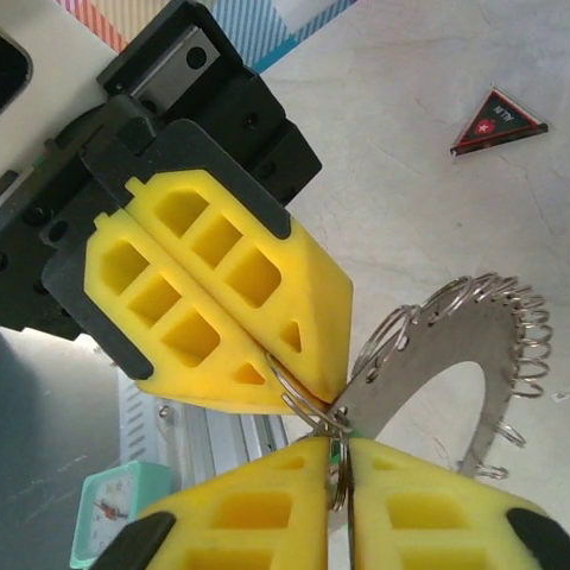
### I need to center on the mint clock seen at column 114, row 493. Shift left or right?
Left.

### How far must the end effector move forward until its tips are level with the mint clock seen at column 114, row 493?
Approximately 158 millimeters.

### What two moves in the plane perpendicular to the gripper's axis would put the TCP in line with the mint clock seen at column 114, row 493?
Left 154 millimeters and down 200 millimeters.

